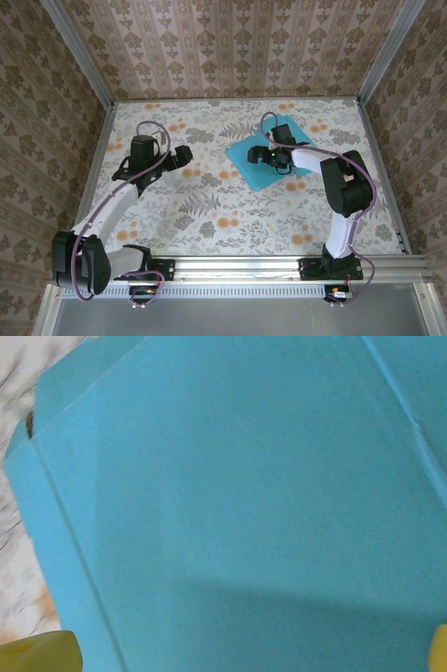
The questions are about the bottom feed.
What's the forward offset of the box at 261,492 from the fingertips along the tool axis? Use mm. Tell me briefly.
Around 37 millimeters to go.
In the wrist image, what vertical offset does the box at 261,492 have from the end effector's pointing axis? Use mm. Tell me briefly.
Approximately 28 millimeters up.
